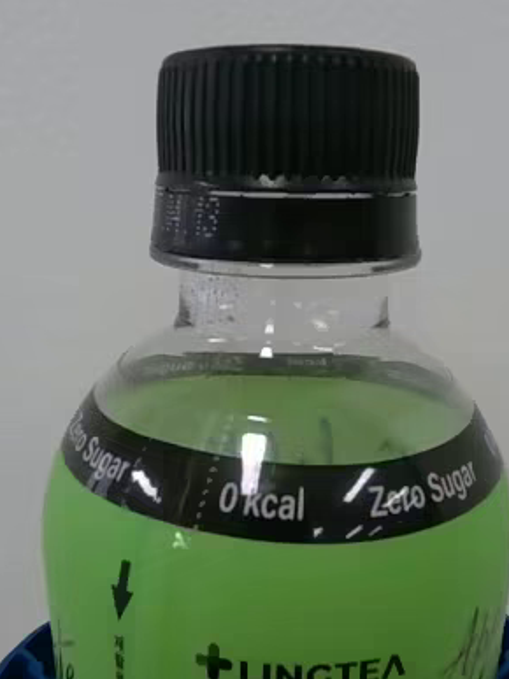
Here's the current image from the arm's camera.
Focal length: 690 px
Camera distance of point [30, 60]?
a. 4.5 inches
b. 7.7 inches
b. 7.7 inches
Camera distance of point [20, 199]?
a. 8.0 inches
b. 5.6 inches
a. 8.0 inches
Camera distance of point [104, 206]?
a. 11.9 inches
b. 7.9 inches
b. 7.9 inches
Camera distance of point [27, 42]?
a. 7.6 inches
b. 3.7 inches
a. 7.6 inches
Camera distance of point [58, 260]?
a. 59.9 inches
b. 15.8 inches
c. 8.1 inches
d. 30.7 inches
c. 8.1 inches
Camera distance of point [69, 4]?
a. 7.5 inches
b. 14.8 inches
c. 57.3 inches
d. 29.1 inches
a. 7.5 inches
